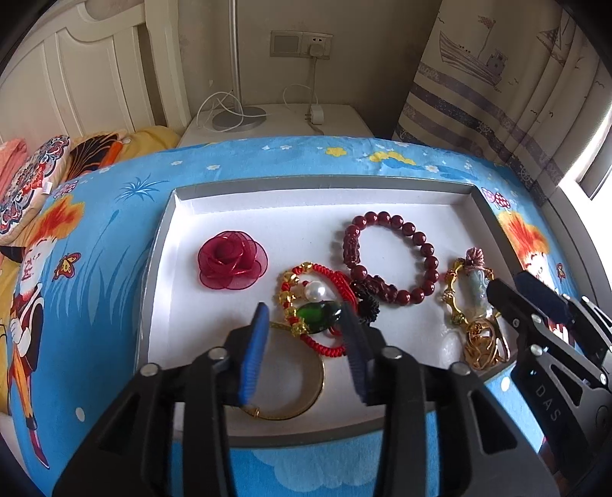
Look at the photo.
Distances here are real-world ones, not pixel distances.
Give me the direct distance from the point at (485, 330) to the point at (116, 202). -> ~350 millimeters
Say the depth of the point at (239, 360). -> Around 75 millimeters.
depth from camera for the point at (481, 390) -> 50 millimeters, roughly.
Depth to the point at (131, 336), please. -> Approximately 125 millimeters.
